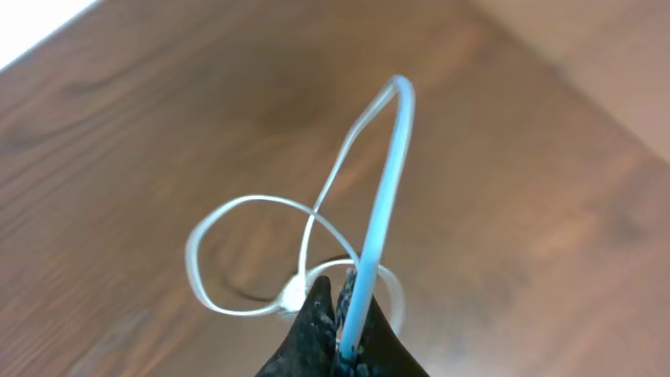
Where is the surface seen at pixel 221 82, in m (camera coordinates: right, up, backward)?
(-0.117, 0.111, -0.358)

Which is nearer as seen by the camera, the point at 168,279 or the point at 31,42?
the point at 168,279

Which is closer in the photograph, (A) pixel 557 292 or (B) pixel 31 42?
(A) pixel 557 292

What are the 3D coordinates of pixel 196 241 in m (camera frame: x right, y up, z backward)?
(-0.129, -0.052, -0.323)

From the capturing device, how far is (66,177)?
0.339 meters

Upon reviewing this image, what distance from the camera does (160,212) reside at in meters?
0.330

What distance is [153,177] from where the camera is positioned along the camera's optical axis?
0.337 metres

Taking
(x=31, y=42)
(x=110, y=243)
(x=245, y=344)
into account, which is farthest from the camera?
(x=31, y=42)

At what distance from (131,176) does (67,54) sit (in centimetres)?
16.4

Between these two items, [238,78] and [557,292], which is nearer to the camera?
[557,292]

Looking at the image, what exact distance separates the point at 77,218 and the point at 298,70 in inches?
10.44

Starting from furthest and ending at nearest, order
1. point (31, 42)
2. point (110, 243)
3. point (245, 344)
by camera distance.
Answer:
1. point (31, 42)
2. point (110, 243)
3. point (245, 344)

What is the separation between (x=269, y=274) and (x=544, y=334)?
0.253 metres

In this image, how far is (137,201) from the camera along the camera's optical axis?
13.09 inches

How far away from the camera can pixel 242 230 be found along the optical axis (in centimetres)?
32.4

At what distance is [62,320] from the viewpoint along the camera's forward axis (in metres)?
0.310

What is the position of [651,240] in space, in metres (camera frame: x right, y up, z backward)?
(0.299, -0.050, -0.315)

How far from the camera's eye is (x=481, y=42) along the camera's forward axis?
1.188 ft

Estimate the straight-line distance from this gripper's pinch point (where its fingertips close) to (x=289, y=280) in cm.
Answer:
22.8

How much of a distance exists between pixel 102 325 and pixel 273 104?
264 mm

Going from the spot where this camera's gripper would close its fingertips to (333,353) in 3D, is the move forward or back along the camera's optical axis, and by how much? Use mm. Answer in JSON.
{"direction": "back", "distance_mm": 35}

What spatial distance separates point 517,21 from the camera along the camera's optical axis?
36.0 cm

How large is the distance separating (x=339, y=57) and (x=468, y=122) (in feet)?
0.493

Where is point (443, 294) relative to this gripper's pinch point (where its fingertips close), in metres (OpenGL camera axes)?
(0.102, -0.063, -0.214)

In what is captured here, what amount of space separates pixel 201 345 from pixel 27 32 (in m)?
0.368

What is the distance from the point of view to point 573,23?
315 millimetres

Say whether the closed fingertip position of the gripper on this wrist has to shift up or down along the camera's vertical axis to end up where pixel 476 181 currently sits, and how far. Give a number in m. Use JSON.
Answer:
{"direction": "up", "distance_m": 0.040}
